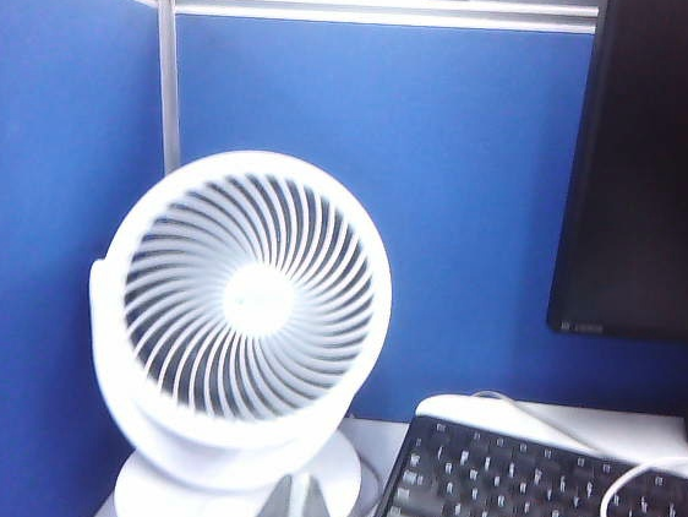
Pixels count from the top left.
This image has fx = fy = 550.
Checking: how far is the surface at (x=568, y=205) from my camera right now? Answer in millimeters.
423 millimeters
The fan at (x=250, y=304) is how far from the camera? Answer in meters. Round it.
0.36 meters
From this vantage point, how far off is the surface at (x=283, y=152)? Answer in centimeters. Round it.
59 centimeters
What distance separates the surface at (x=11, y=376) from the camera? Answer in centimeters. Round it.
38 centimeters
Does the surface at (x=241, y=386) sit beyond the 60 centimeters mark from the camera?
No
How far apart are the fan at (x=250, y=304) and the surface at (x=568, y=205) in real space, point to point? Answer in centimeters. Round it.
25 centimeters
